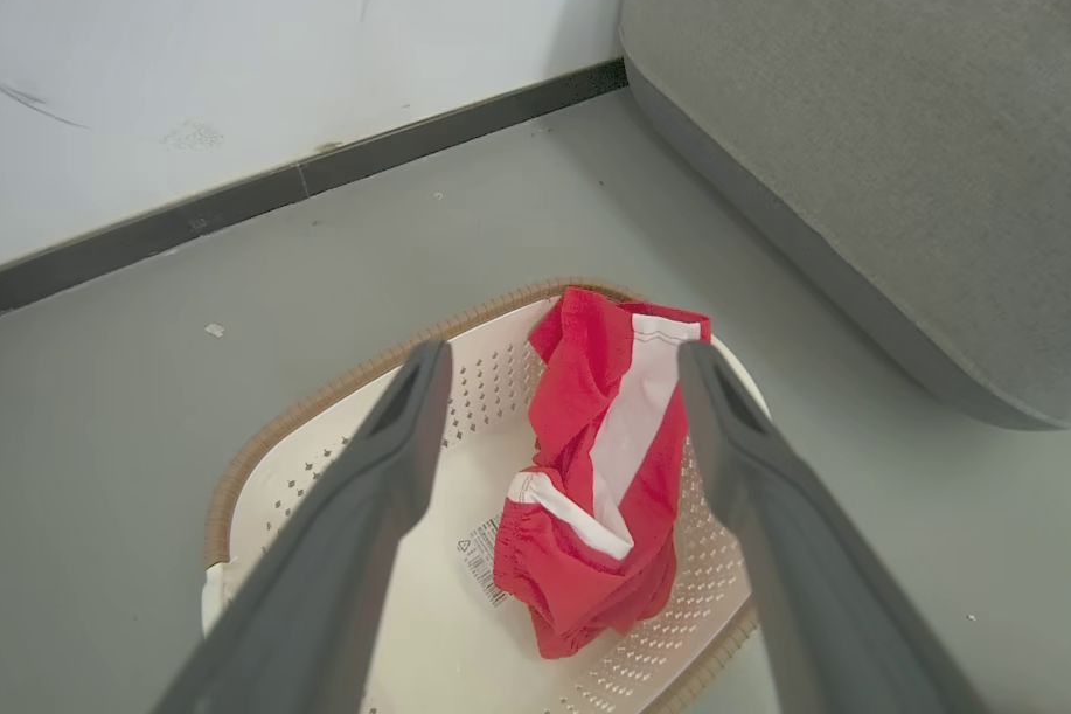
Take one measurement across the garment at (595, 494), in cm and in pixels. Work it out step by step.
Physical size: about 23.0 cm
Opposite edges: (568, 655), (628, 303)
Apparent size = sqrt((628 - 568)^2 + (655 - 303)^2) = 357 px
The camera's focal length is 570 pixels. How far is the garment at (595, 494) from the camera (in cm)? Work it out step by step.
Depth = focal length * physical size / apparent size = 570 * 23.0 / 357 = 36.7 cm
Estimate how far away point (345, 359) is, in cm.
50.5
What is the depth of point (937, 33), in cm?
37.1
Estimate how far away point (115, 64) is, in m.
0.411
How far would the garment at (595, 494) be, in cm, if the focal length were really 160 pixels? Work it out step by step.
Depth = focal length * physical size / apparent size = 160 * 23.0 / 357 = 10.3 cm
